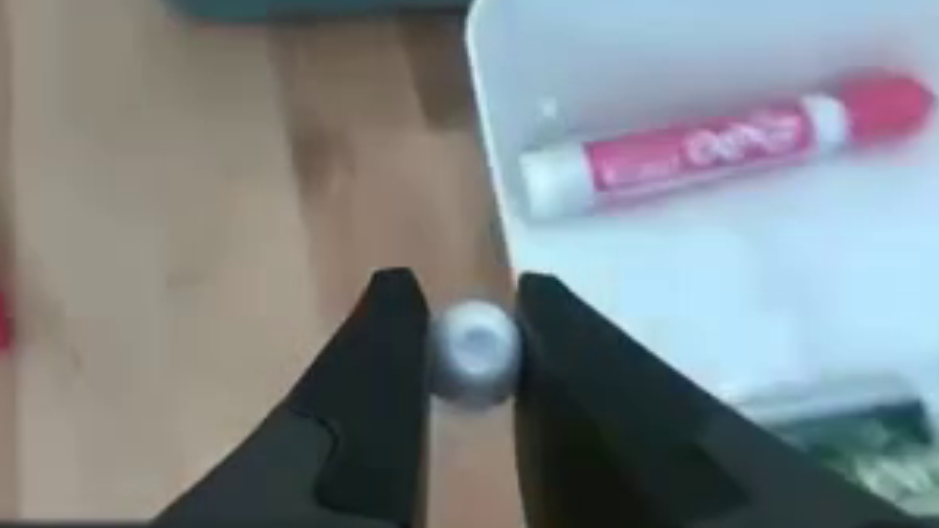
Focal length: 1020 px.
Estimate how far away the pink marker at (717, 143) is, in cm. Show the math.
True size ≈ 12.0 cm
Edge pixels: (527, 187), (934, 94)
Size in pixels = √((934 - 527)² + (187 - 94)²) = 417 px
Distance = focal length · true size / size in pixels = 1020 · 12.0 / 417 = 29.4 cm
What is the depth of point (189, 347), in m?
0.287
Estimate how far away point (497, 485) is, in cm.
26.0
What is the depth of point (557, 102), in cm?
29.4
